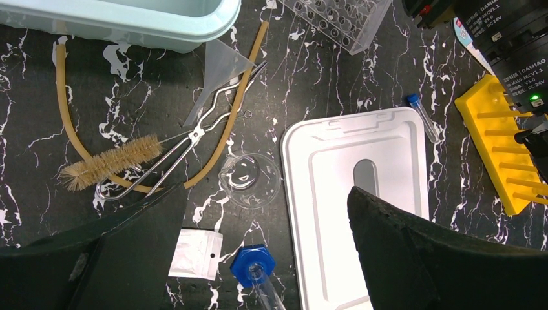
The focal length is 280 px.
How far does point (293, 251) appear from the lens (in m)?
0.374

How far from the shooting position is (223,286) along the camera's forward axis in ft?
1.156

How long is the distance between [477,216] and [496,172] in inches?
3.14

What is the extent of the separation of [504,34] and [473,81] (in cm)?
27.0

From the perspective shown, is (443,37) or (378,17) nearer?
(378,17)

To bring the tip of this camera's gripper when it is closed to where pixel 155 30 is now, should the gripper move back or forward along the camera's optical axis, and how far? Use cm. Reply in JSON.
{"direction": "forward", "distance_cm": 2.4}

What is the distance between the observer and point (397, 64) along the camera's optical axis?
39.2 centimetres

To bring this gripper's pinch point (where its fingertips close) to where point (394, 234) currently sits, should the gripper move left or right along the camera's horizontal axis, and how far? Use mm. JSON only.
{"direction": "right", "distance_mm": 45}

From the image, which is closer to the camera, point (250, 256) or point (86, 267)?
point (86, 267)

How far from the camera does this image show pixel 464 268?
0.198ft

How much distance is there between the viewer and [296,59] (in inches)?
13.79

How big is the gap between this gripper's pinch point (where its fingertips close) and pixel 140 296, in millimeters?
74

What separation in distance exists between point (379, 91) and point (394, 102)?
0.030 m

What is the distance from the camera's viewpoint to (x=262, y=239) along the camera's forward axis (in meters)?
0.361

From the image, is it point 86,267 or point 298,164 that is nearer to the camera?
point 86,267

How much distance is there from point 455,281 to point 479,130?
0.465 meters

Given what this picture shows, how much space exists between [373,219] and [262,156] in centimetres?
24.4

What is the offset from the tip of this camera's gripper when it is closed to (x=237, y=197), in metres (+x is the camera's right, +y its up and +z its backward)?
(-0.037, -0.032, -0.197)

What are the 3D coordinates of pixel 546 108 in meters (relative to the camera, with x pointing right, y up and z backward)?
(0.204, 0.037, -0.203)

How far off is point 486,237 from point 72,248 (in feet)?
1.956

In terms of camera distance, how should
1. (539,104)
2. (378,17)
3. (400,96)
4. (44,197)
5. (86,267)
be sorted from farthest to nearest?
(400,96), (378,17), (44,197), (539,104), (86,267)

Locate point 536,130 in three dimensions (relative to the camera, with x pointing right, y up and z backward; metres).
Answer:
(0.202, 0.020, -0.208)

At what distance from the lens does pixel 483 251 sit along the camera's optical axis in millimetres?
63

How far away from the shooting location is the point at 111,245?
0.081m

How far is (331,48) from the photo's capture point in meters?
0.362

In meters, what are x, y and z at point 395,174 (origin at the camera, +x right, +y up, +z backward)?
(0.177, -0.024, -0.391)

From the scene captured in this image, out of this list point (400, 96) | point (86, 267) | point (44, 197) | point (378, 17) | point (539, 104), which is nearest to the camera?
point (86, 267)
